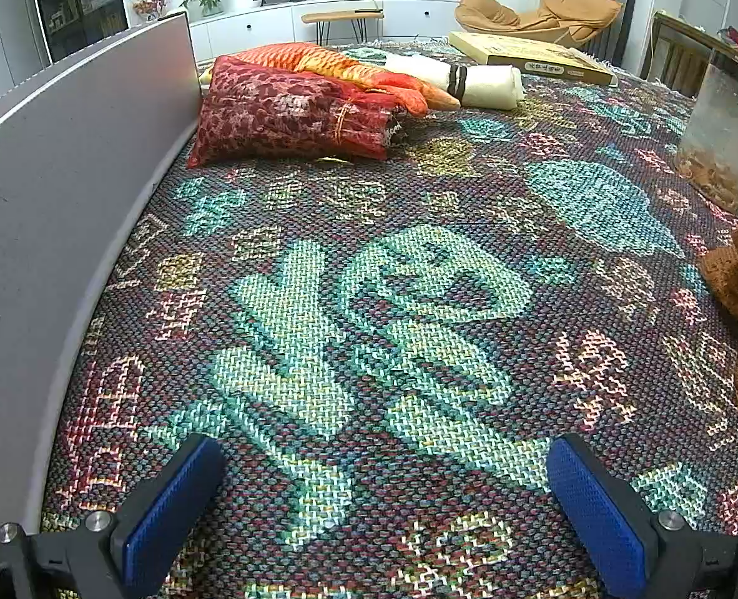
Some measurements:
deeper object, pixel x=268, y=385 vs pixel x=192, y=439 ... Pixel x=268, y=385.
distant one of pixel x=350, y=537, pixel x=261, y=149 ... Pixel x=261, y=149.
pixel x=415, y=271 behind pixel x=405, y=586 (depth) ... 7.4 cm.
